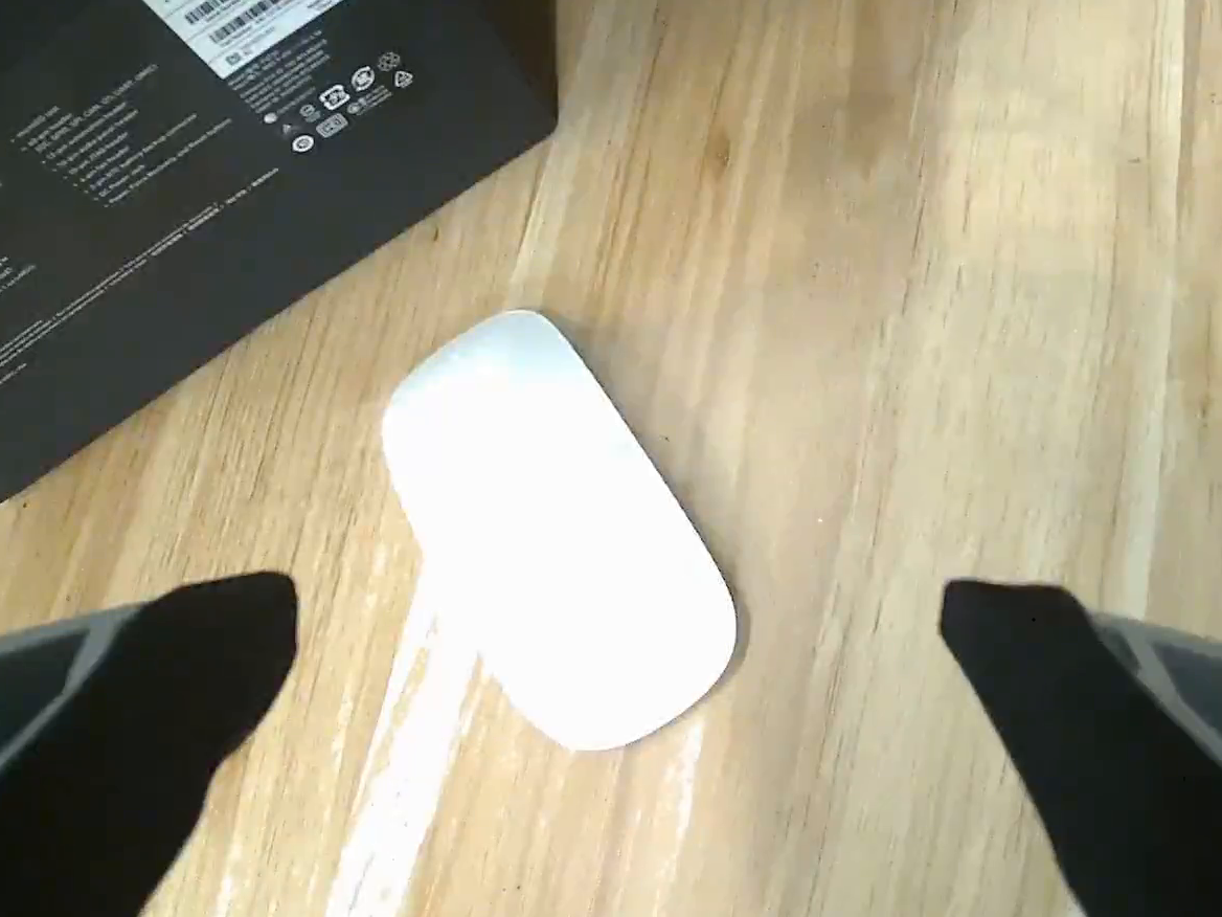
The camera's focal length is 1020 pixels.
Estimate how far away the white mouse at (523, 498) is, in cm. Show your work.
Physical size ~ 11.2 cm
Edges: (429, 357), (671, 721)
Size in pixels = sqrt((671 - 429)**2 + (721 - 357)**2) = 437 px
Depth = focal length * physical size / size in pixels = 1020 * 11.2 / 437 = 26.1 cm
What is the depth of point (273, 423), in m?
0.289
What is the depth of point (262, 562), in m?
0.274
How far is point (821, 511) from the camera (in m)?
0.240
